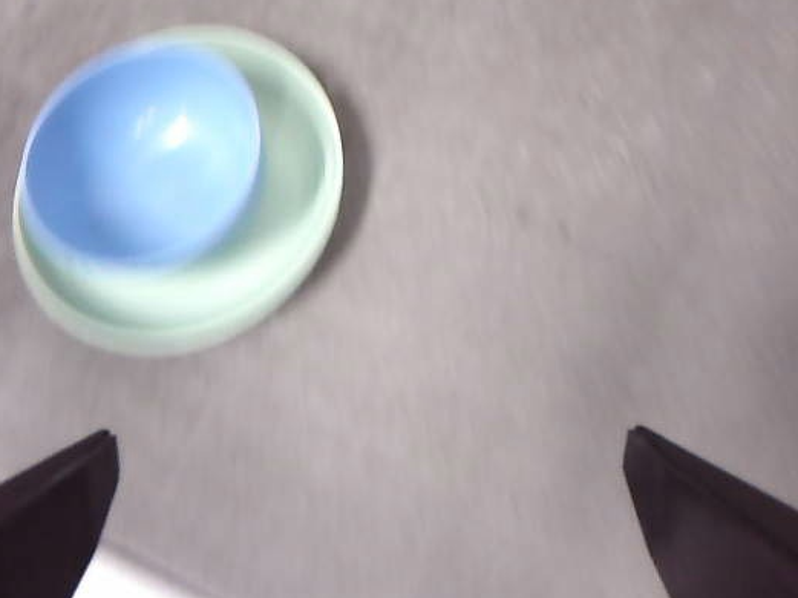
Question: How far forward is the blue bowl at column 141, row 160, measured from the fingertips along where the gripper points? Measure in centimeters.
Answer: The blue bowl at column 141, row 160: 31.1cm.

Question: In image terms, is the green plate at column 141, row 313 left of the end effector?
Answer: Yes.

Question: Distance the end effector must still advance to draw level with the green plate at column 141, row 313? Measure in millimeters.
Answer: 265mm ahead.

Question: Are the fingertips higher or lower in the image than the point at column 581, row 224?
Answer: The fingertips are lower in the image.

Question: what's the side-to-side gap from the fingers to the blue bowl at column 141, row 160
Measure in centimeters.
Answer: Roughly 13.8cm to the left for the blue bowl at column 141, row 160.

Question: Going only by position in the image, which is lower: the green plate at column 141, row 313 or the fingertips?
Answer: The fingertips are lower in the image.

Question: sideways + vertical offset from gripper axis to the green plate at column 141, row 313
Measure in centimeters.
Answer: In the gripper's frame, pointing the fingers straight at the green plate at column 141, row 313 calls for a shift of 13.3cm to the left and 8.9cm down.

